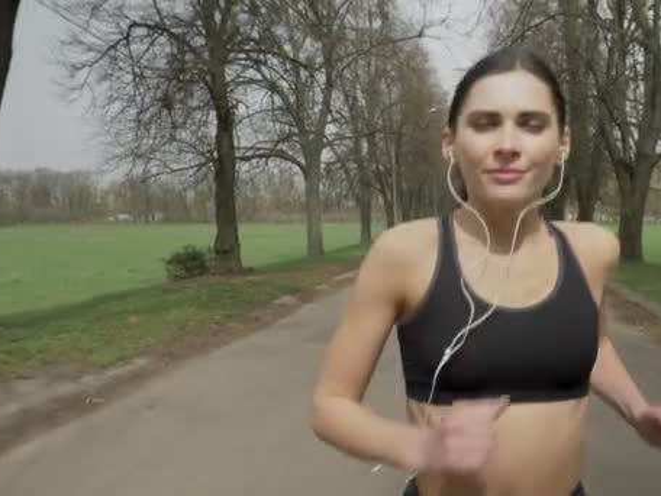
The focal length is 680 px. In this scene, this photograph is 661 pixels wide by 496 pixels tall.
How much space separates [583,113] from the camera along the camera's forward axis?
21.6 metres

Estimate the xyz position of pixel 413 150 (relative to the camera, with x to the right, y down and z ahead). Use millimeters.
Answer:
(4870, -5712, 39686)

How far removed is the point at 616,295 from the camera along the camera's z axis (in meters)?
13.7

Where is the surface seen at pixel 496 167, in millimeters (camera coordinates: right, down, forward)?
(341, -165, 1387)

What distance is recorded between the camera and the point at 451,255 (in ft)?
4.82

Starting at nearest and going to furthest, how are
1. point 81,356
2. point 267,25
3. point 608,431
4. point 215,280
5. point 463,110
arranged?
1. point 463,110
2. point 608,431
3. point 81,356
4. point 267,25
5. point 215,280

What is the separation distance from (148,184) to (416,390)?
22.0 meters

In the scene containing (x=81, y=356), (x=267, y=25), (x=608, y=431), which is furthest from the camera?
(x=267, y=25)

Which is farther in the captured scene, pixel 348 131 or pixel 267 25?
pixel 348 131

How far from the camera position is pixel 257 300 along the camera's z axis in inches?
493

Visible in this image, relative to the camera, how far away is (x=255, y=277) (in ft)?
56.2

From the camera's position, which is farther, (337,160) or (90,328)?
(337,160)

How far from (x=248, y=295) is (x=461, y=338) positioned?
11785 mm

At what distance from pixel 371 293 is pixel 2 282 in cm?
2732

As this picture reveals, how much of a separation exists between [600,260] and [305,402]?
15.1ft

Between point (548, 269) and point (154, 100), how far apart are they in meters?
13.0

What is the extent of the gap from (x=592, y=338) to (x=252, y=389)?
17.4 ft

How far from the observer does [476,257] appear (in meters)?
1.49

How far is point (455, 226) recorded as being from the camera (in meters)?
1.54

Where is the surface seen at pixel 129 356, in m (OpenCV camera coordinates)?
(-2.21, 1.19, 7.69)

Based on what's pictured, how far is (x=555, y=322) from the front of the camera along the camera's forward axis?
141 centimetres

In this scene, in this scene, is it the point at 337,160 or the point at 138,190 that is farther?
the point at 337,160

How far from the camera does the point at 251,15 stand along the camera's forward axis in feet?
39.0
